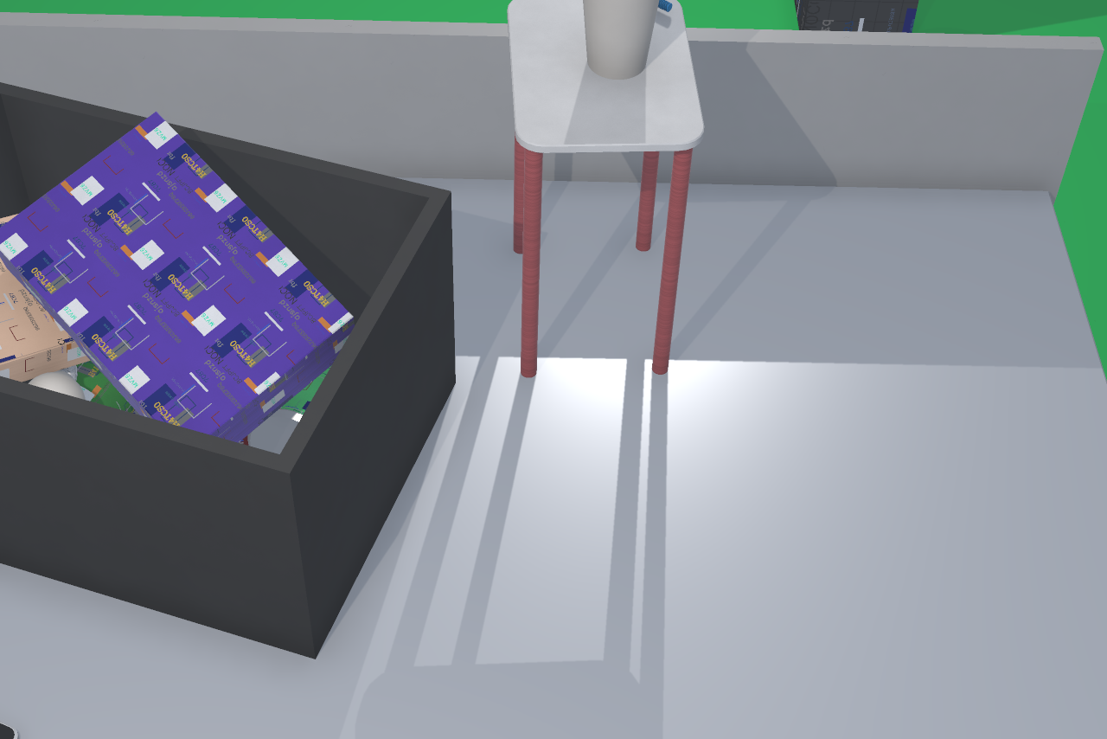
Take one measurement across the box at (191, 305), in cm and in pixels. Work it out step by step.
Actual size ≈ 22.9 cm
Edges: (72, 174), (282, 405)
Apparent size = √((282 - 72)² + (405 - 174)²) = 312 px
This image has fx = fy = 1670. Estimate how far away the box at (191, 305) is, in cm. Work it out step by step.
Depth = focal length × actual size / apparent size = 1670 × 22.9 / 312 = 122.6 cm
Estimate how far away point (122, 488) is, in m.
1.18
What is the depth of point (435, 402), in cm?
140.8
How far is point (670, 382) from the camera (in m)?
1.46
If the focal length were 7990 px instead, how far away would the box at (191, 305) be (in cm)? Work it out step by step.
Depth = focal length × actual size / apparent size = 7990 × 22.9 / 312 = 586.4 cm
